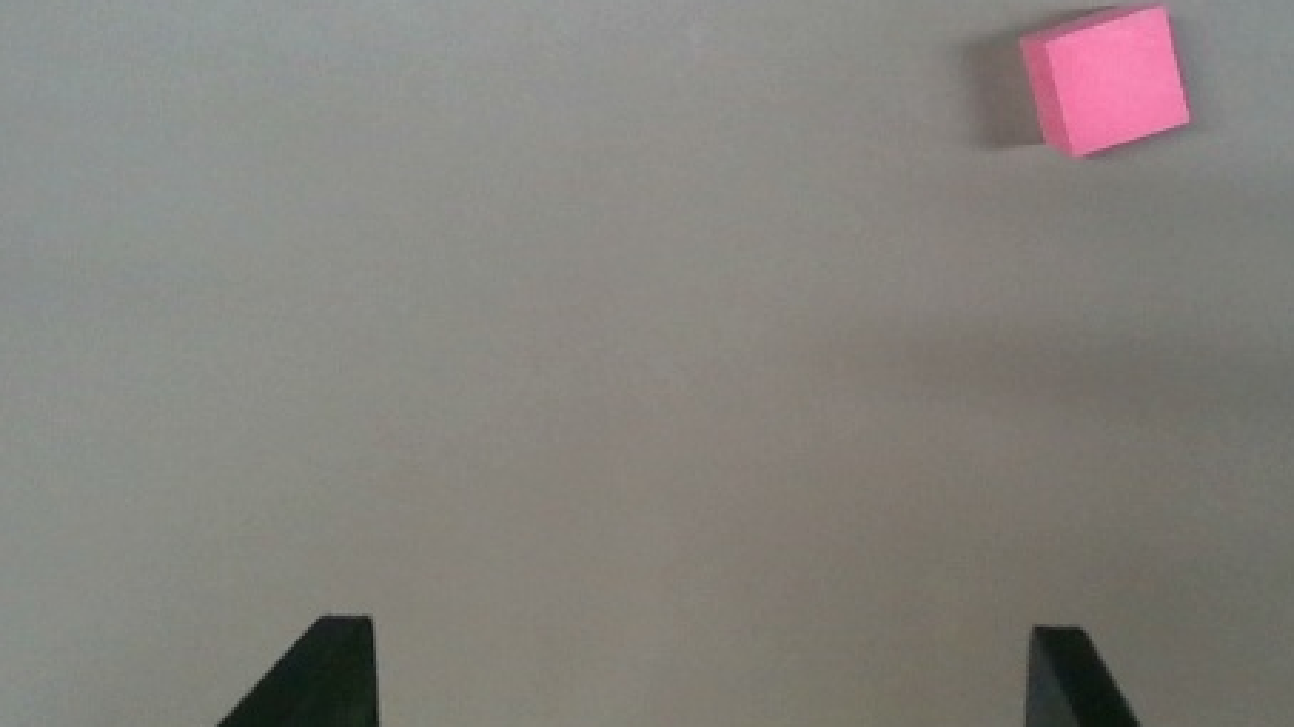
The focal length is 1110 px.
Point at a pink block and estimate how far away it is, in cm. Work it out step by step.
Location: (1101, 72)
Edge pixels: (1037, 99), (1177, 59)
Size in pixels = √((1177 - 1037)² + (99 - 59)²) = 146 px
Physical size ≈ 6.8 cm
Distance = focal length · physical size / size in pixels = 1110 · 6.8 / 146 = 51.7 cm
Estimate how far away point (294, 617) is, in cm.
67.8
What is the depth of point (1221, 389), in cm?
63.3
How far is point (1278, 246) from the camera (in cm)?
61.3
